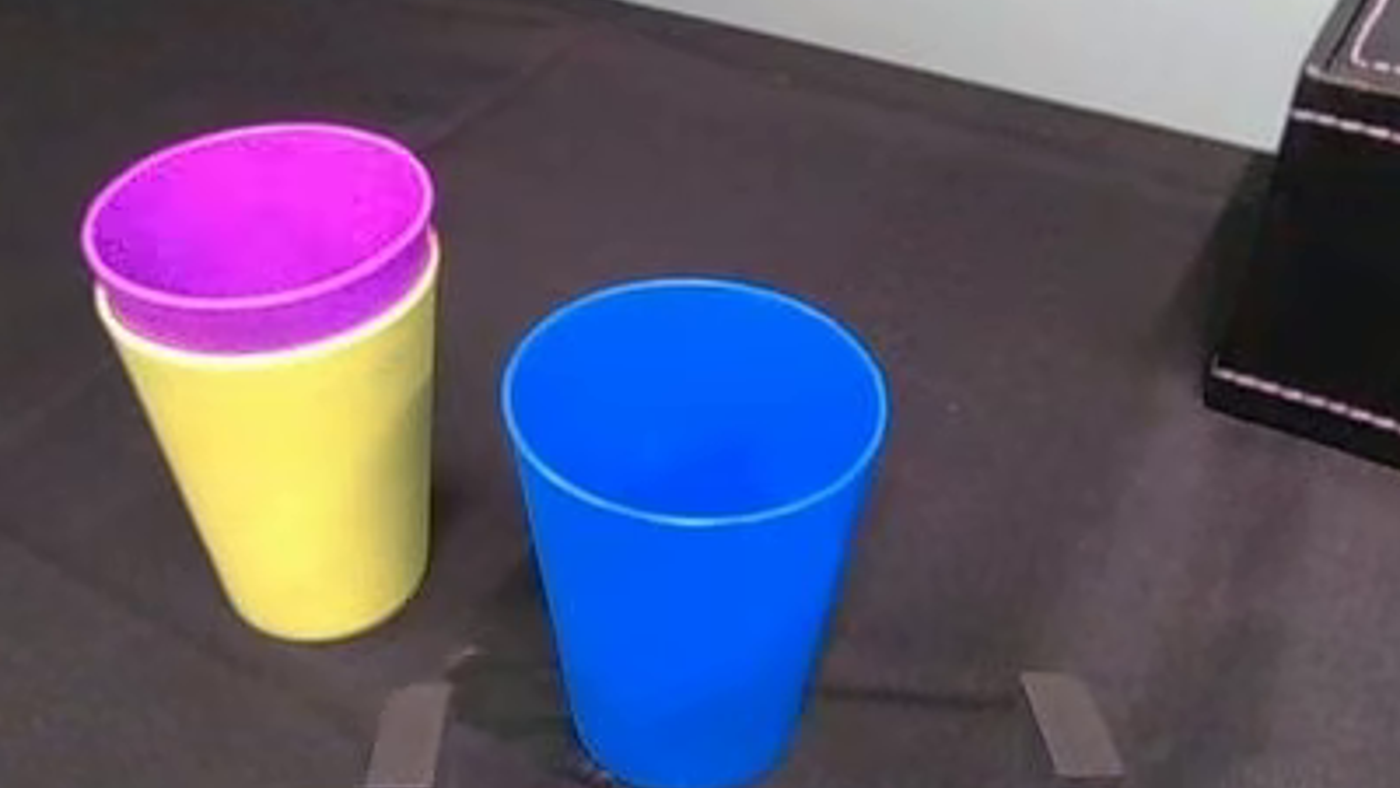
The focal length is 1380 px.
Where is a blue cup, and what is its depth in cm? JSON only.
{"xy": [698, 422], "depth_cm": 26.8}
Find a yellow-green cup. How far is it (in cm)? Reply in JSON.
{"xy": [295, 450], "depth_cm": 25.1}
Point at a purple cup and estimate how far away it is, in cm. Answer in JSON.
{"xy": [257, 239], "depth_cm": 28.6}
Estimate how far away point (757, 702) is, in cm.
24.0
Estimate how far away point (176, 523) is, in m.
0.319
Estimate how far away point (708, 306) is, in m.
0.255
